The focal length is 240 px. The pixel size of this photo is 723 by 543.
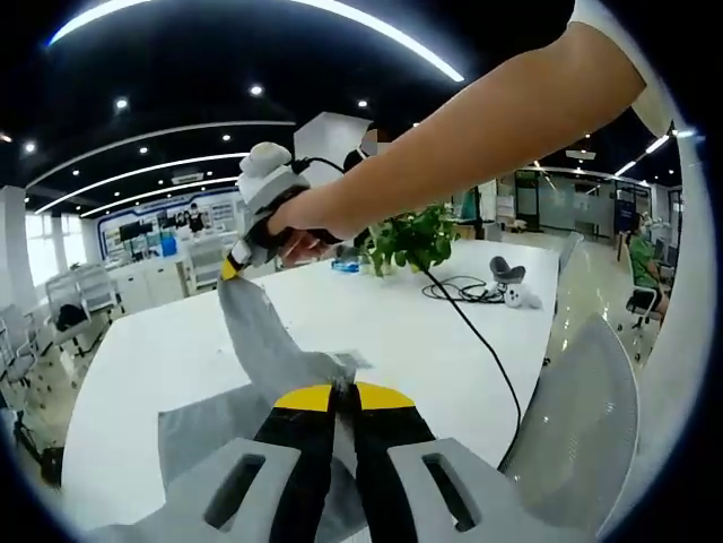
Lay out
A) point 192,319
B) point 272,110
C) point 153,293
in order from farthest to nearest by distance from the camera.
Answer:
point 272,110, point 153,293, point 192,319

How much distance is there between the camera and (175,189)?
4.80 m

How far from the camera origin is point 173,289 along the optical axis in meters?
2.15

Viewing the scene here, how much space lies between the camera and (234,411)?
34.1 centimetres

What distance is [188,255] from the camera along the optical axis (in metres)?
2.31

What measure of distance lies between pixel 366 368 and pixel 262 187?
0.39 meters

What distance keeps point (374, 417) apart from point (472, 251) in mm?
1521

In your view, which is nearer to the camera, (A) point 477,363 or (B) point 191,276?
(A) point 477,363

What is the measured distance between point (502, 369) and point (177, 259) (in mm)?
3042

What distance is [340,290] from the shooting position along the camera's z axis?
0.92 meters

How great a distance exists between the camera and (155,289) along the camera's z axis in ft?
6.58

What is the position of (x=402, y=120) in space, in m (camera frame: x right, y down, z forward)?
(0.912, -3.011, 3.926)

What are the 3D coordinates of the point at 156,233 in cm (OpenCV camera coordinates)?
(-486.3, -99.2, 424.5)

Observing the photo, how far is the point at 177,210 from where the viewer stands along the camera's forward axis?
4865mm

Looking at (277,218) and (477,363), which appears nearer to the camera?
(277,218)

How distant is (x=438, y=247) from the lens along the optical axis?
81.6 cm

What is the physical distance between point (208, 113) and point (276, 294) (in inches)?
145.77

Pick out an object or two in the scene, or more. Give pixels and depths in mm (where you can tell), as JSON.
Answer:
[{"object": "potted plant", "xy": [412, 240], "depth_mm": 851}, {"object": "grey towel", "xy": [260, 345]}, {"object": "black cable", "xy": [484, 341]}, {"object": "white table", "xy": [147, 362]}]
